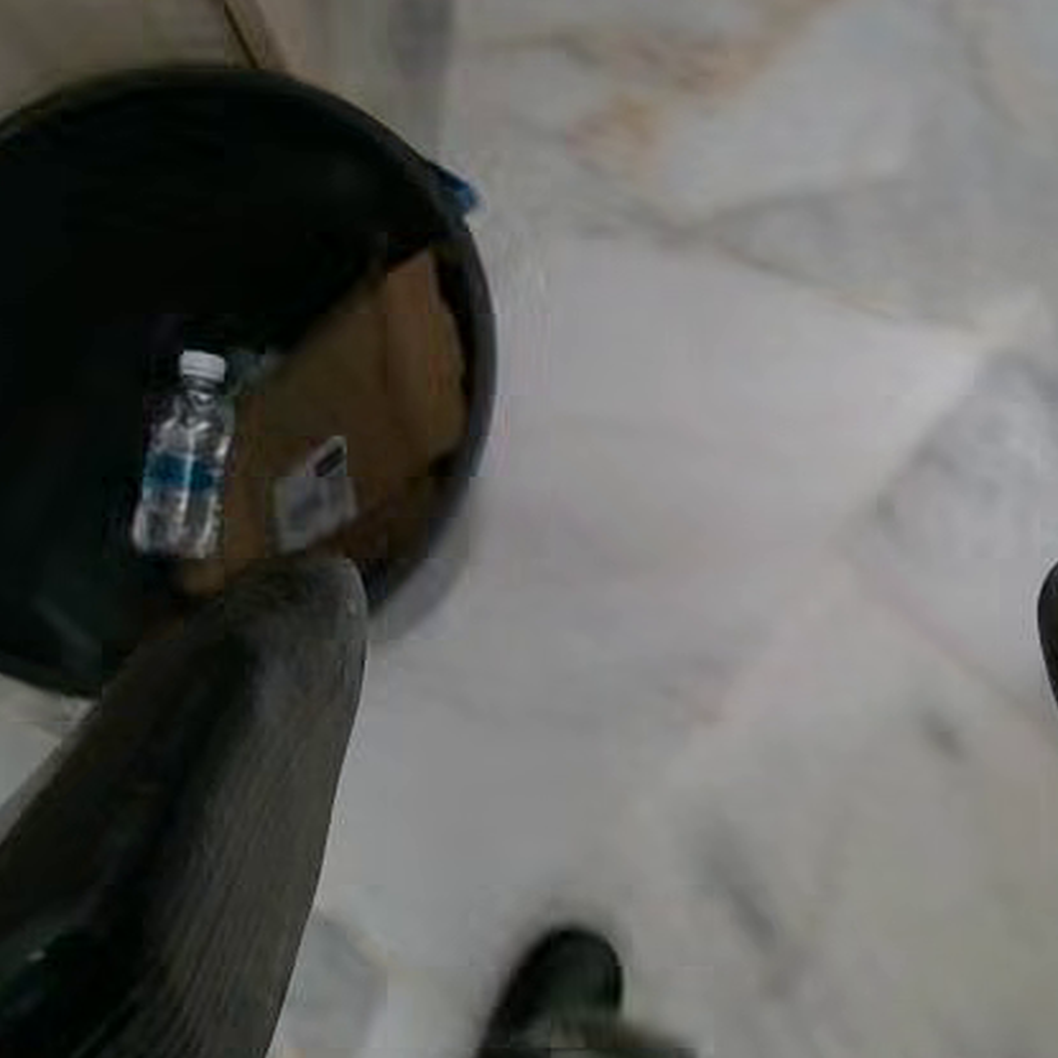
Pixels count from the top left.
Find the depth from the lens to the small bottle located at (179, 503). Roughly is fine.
It's 65 cm away.
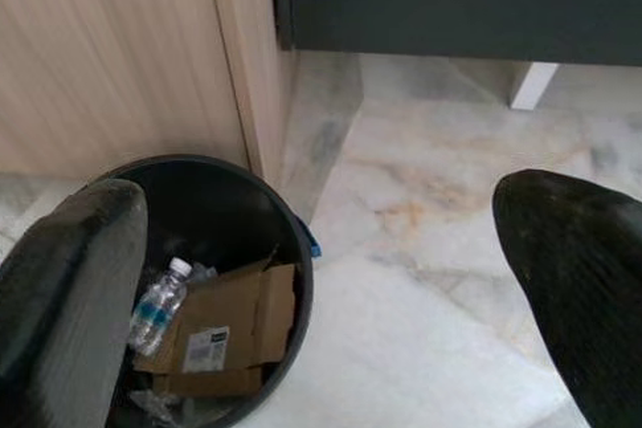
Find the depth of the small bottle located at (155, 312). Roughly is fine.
It's 71 cm away.
